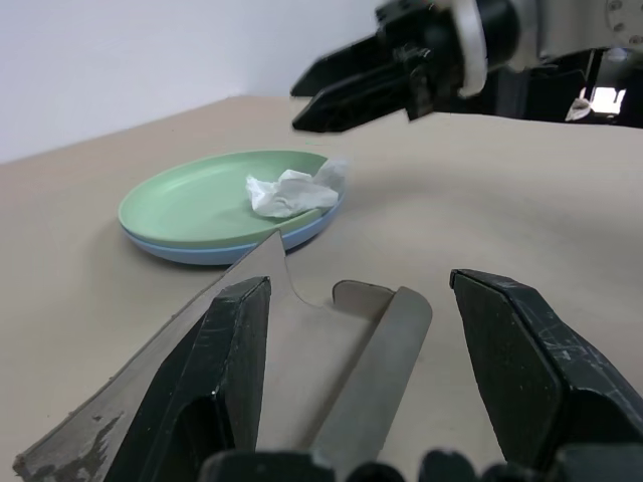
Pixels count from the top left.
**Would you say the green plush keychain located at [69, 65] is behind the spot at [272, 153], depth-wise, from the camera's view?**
I can't find the green plush keychain in this picture.

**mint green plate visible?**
yes

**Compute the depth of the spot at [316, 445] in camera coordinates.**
about 13.8cm

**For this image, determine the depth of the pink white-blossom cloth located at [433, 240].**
I don't see a pink white-blossom cloth.

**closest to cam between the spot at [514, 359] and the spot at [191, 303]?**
the spot at [514, 359]

